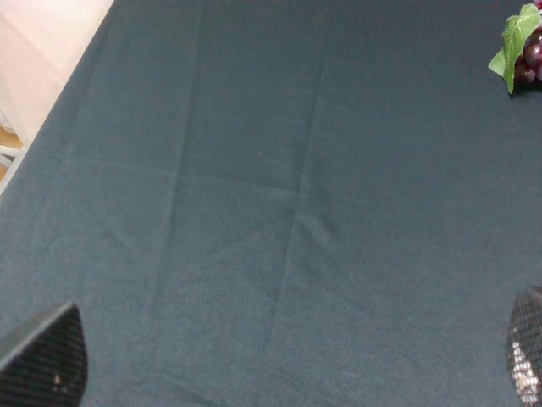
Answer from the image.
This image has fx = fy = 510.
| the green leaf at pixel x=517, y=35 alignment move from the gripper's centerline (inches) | right by 8; up by 1 |
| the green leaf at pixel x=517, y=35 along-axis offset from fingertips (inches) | 15 |
